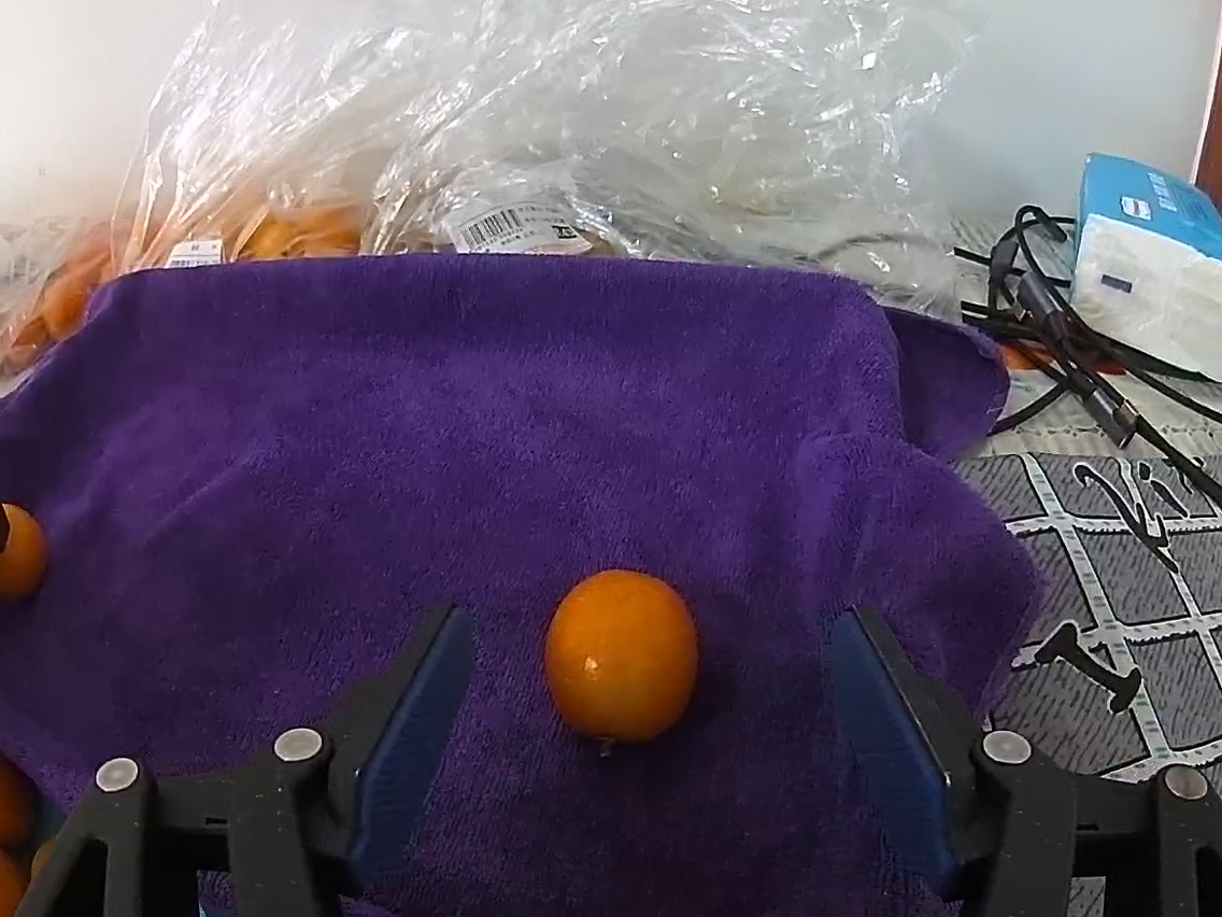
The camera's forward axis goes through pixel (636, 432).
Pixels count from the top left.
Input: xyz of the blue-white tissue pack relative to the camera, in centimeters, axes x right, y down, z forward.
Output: (21.9, -7.0, 21.7)
